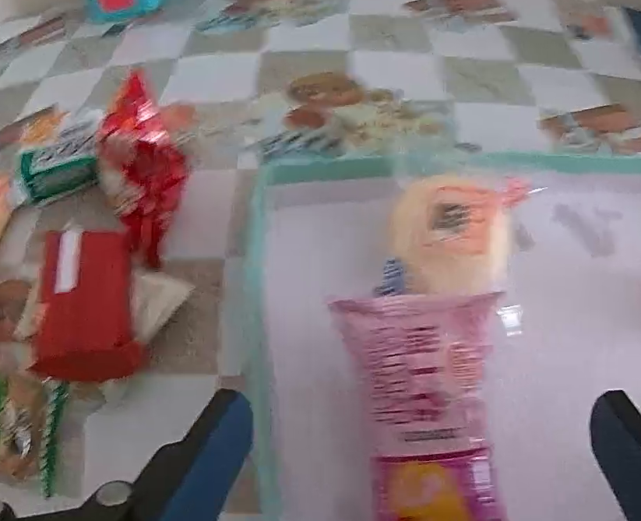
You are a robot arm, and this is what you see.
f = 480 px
Please identify which of the point at column 498, row 364 and the point at column 233, row 406 is nearest the camera.
Answer: the point at column 233, row 406
Along the viewing direction, how far away is the point at column 149, row 288?
Answer: approx. 220 millimeters
Guess how far the point at column 98, row 339 is from the lens.
Answer: approx. 178 millimeters
Camera-to-point at column 626, row 256 range?
Answer: approx. 235 millimeters
I want to know how far the point at column 168, row 48 is from the camera.
Answer: approx. 354 millimeters
i need the depth for the point at column 205, row 208
Answer: approx. 263 millimeters
Q: distance between the point at column 233, row 406 and the point at column 98, row 339?
Answer: approx. 105 millimeters
